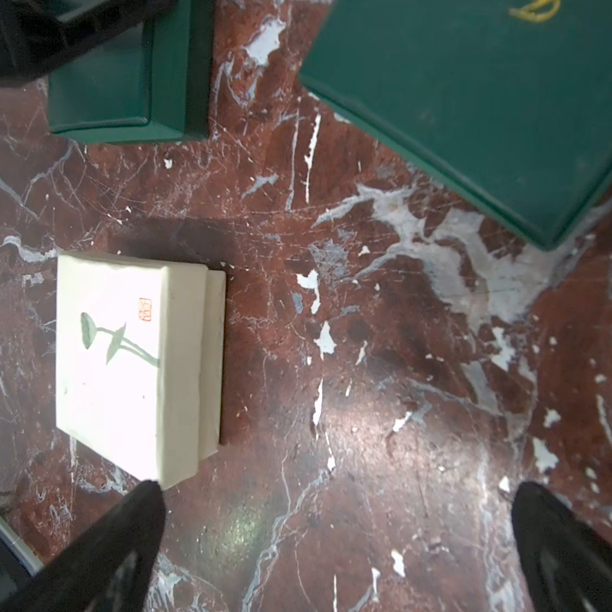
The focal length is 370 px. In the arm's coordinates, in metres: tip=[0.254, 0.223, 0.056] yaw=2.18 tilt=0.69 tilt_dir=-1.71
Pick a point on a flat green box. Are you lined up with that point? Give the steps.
Flat green box: at (531, 83)
Spot straight below the gripper: (404, 433)
Offset right in the image ≈ 0.042 m
Offset up in the image ≈ 0.092 m
Image right, in the arm's axes = (cos(yaw), sin(yaw)) = (cos(2.18), sin(2.18)) = (-0.572, 0.820)
Image up, in the arm's axes = (-sin(yaw), cos(yaw)) = (-0.820, -0.572)
Move = offset right · image right + offset up · image up = 0.042 · (-0.572, 0.820) + 0.092 · (-0.820, -0.572) = (-0.099, -0.018) m
New position = tip + move = (0.254, 0.223) + (-0.099, -0.018) = (0.155, 0.205) m
Length of the move = √((-0.099)² + (-0.018)²) = 0.101 m
Lined up (within 0.02 m)? 0.101 ≥ 0.02, so no
